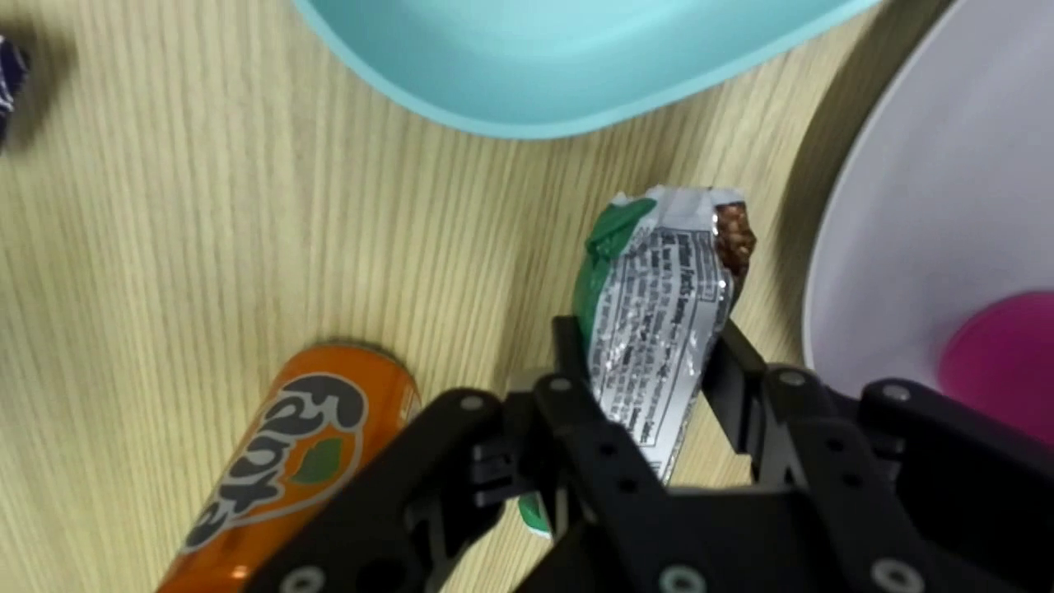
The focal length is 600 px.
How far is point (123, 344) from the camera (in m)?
0.232
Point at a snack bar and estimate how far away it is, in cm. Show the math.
Location: (667, 263)
Endpoints: (575, 289), (716, 342)
Apparent size = √((716 - 575)² + (342 - 289)²) = 151 px
Real size ≈ 3.8 cm
Depth = focal length × real size / apparent size = 600 × 3.8 / 151 = 15.1 cm
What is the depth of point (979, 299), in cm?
21.5
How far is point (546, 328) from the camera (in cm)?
22.3
